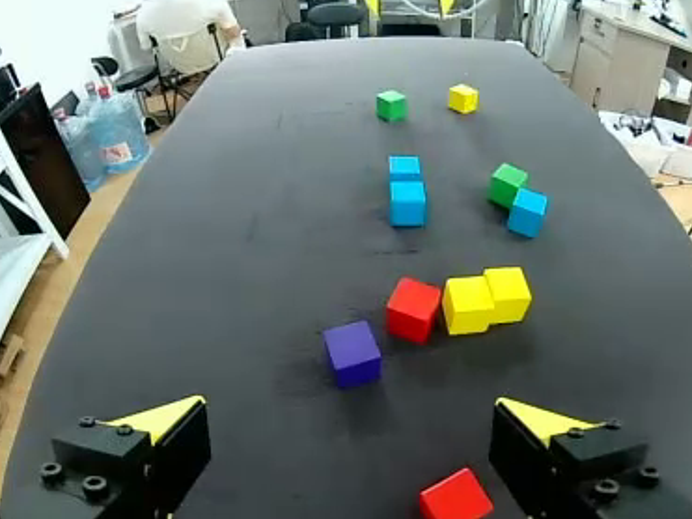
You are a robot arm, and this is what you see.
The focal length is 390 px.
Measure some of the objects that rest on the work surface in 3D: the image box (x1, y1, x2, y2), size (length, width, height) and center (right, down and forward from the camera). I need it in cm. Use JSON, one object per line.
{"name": "purple cube", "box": [323, 321, 381, 388], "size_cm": [3.2, 3.1, 2.9], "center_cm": [0.5, 6.6, 25.7]}
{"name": "red cube", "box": [386, 278, 442, 344], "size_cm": [3.4, 3.2, 2.9], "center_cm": [4.9, 3.9, 27.8]}
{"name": "yellow cube", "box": [442, 276, 494, 336], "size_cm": [3.2, 3.2, 2.9], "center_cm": [8.7, 3.6, 27.8]}
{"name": "yellow cube", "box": [483, 267, 532, 323], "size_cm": [3.2, 3.1, 2.9], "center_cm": [12.0, 3.0, 28.1]}

